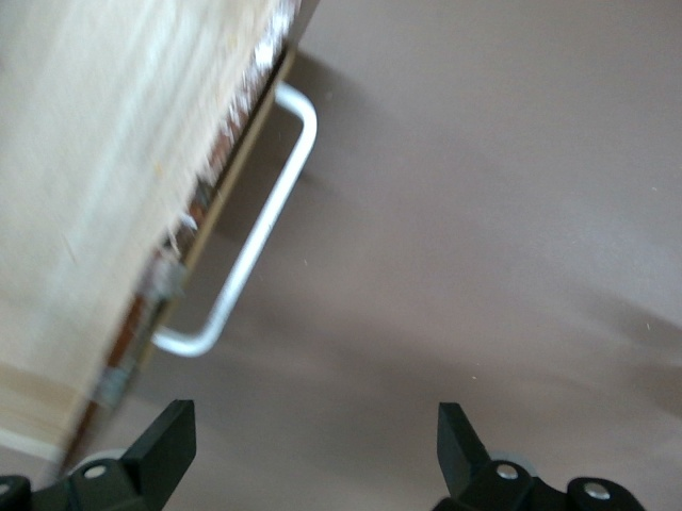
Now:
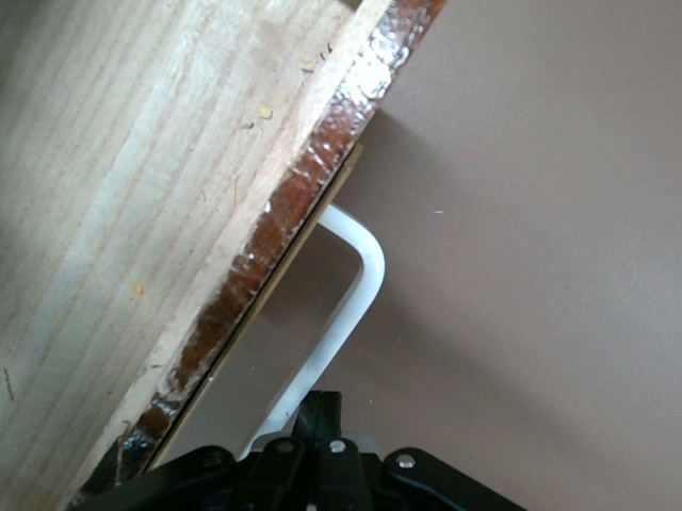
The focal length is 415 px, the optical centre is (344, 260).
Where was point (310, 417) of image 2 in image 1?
on the gripper
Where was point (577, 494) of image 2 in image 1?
[482, 309]
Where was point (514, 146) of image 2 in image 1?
[374, 27]
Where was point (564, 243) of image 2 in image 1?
[428, 99]
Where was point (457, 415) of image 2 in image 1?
[375, 257]
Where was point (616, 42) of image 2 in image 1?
out of view
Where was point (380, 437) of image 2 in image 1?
[316, 286]
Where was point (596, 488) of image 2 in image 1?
[495, 301]
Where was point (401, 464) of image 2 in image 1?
on the gripper
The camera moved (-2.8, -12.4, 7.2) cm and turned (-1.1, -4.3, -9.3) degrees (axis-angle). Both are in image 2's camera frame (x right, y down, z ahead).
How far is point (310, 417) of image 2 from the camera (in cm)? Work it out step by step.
Same point in image 1: it moves with the camera, so can't triangulate
Estimated depth: about 13.5 cm
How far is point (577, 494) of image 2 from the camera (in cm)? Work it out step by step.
Same point in image 1: (482, 309)
Lens distortion: small
Without the rotation = (482, 309) rotated by (1.1, 4.3, 9.3) degrees = (508, 327)
Shift in y = 327 - 494 = -167 px
Pixels from centre = 327 - 260 = 67 px
Depth = (focal length * move down - pixels from centre * move ahead) / shift = (415 * (-12.4) - 67 * 7.2) / (-167) = (-5146 - 482.4) / (-167) = -5628.4 / (-167) = 33.7 cm
